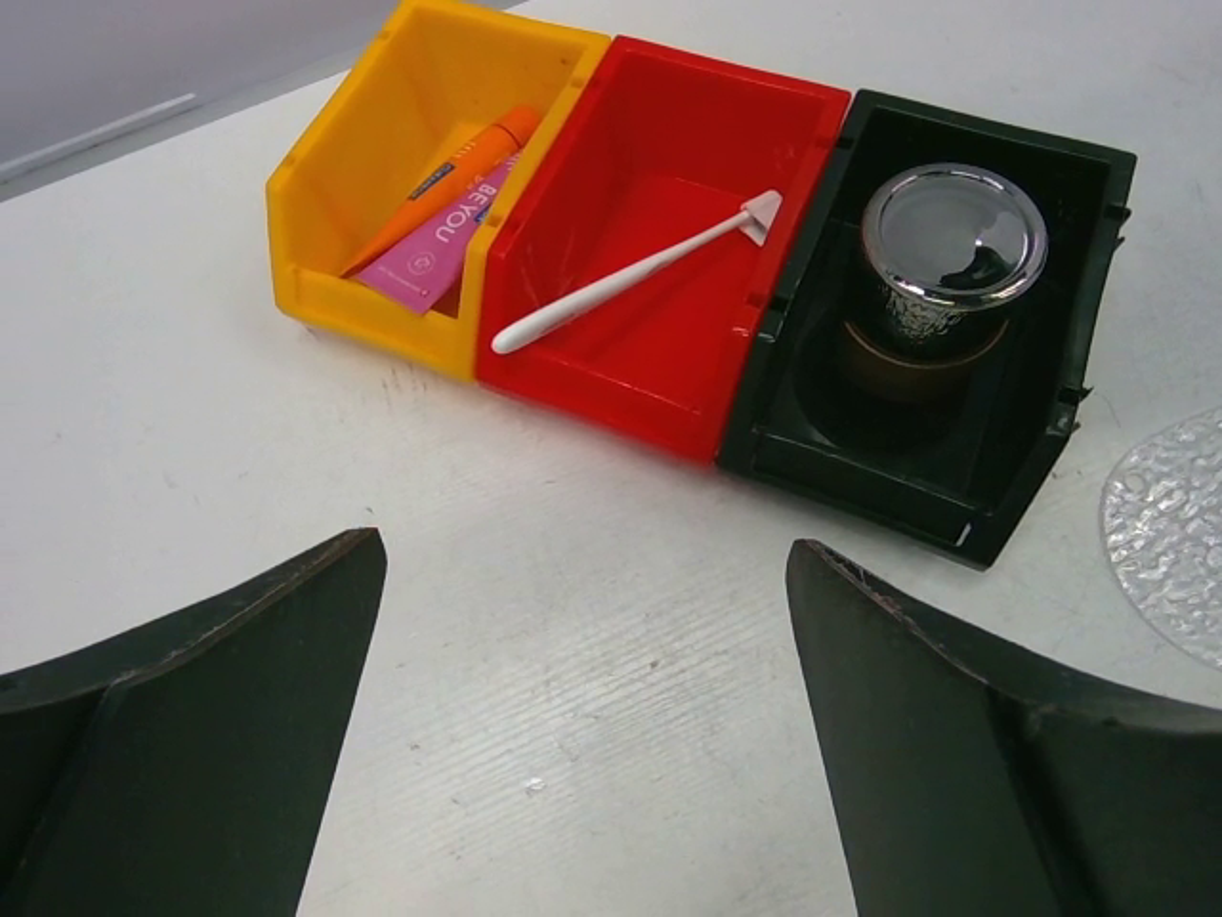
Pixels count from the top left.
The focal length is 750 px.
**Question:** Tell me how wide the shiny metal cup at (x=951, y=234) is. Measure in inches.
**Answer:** about 2.4 inches

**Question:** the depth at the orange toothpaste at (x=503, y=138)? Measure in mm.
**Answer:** about 406 millimeters

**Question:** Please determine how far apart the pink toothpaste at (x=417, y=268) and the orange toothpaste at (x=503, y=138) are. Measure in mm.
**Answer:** about 96 millimeters

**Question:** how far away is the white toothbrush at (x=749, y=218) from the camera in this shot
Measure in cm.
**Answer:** about 39.3 centimeters

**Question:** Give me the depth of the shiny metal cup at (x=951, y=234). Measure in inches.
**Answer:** about 10.5 inches

